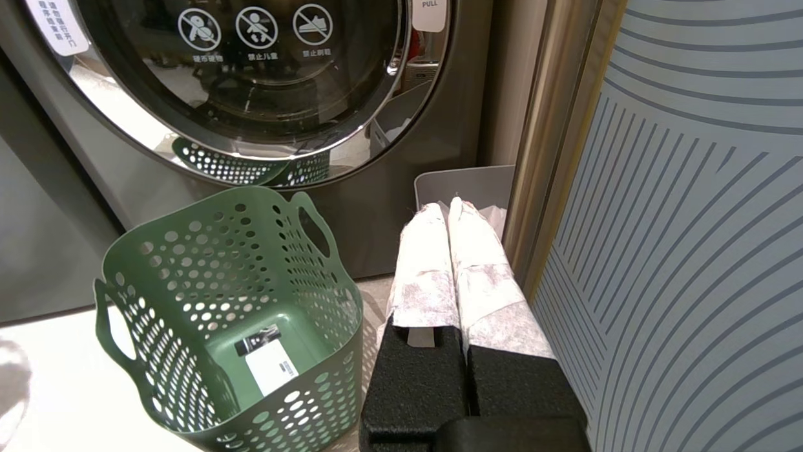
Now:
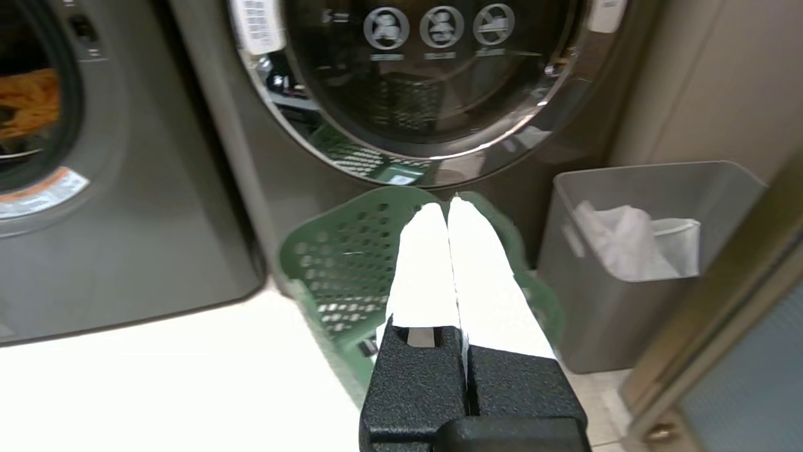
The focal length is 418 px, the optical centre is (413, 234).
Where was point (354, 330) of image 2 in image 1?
[230, 330]
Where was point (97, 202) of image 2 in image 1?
out of view
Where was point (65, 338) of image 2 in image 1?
out of view
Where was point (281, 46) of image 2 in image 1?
[88, 47]
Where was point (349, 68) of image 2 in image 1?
[176, 69]
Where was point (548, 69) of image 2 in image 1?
[391, 68]
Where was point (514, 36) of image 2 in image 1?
[336, 36]
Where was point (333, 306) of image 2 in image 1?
[200, 305]
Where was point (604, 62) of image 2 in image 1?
[441, 61]
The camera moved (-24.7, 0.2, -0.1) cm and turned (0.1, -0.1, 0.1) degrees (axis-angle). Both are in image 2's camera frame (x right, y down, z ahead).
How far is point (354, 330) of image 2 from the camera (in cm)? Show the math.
In image 1: (230, 330)
Lens distortion: small
Without the rotation = (230, 330) rotated by (-0.1, 0.1, -0.1) degrees = (231, 331)
Disparity in x = 231 - 354 = -123 px
Pixels from centre = 231 - 413 = -182 px
Depth = (focal length × move right - pixels from centre × move ahead) / disparity = (418 × (-24.7) - (-182) × (-0.1)) / (-123) = (-10324.6 - 18.2) / (-123) = -10342.8 / (-123) = 84.1 cm
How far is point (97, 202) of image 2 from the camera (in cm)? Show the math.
In image 1: out of view, so can't triangulate
Estimated depth ≈ 66.4 cm
